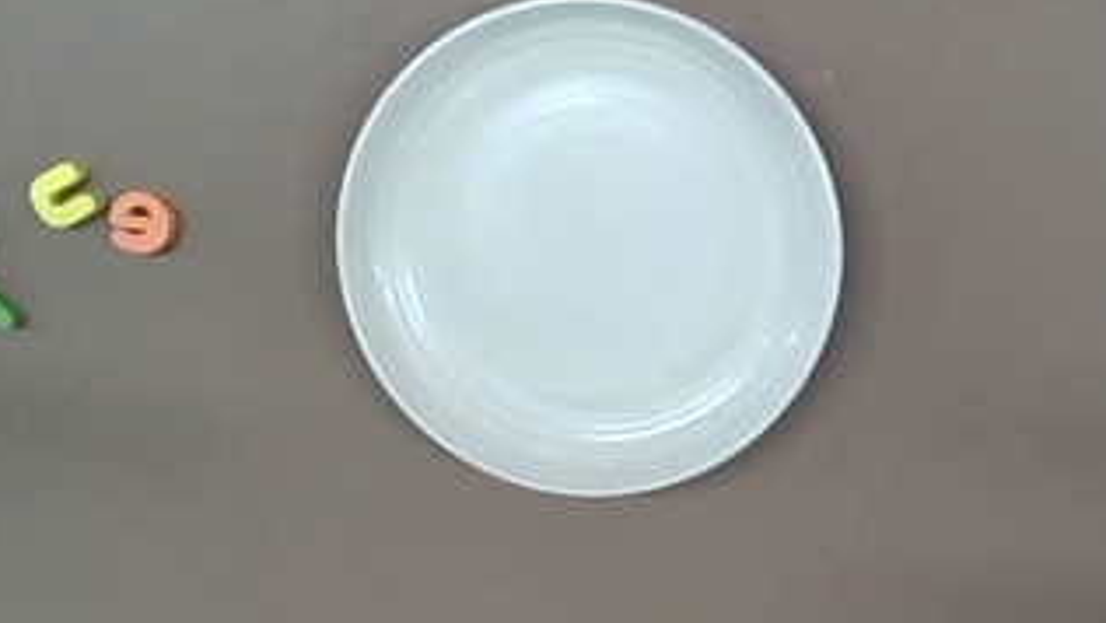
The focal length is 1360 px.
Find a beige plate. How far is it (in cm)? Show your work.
Location: (593, 239)
Opposite edges: (337, 245), (841, 245)
Size in the image = 841 - 337 = 504 px
Real size: about 20.1 cm
Depth = focal length * real size / size in the image = 1360 * 20.1 / 504 = 54.2 cm
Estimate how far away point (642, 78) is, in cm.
53.4
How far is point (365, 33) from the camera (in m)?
0.541
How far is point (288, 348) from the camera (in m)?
0.569
